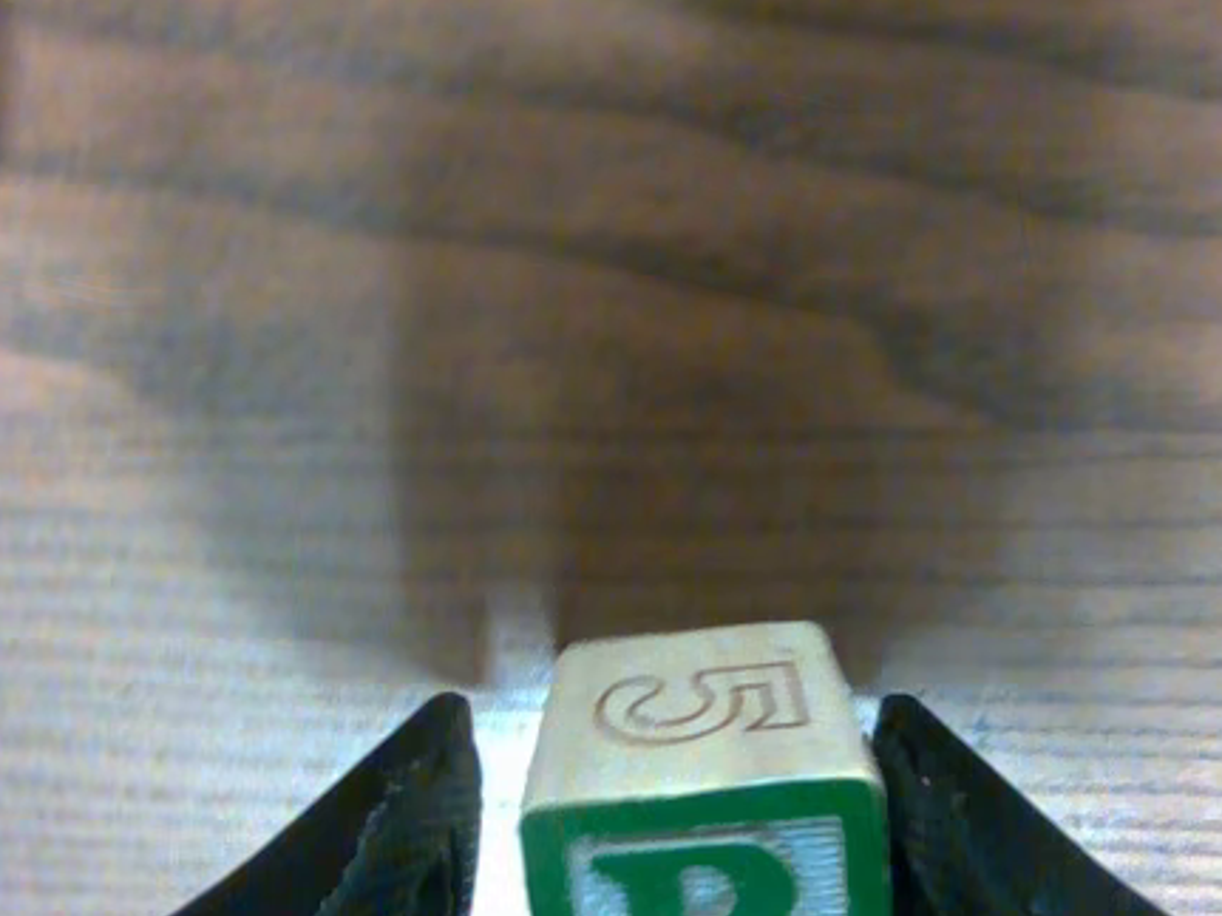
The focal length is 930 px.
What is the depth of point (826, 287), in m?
0.095
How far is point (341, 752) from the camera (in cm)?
10.7
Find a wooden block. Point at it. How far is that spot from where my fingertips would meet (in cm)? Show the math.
Where the fingertips would meet: at (652, 749), depth ≈ 9.5 cm
Wooden block: at (701, 801), depth ≈ 7.1 cm
Forward = object depth - fingertip depth = 7.1 - 9.5 = -2.4 cm
Right of the fingertips ≈ 0.4 cm
Down from the fingertips ≈ -0.5 cm
Straight-line distance = √(forward² + right² + down²) = √((-2.4)² + 0.4² + (-0.5)²) = 2.5 cm
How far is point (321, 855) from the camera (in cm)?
6.3
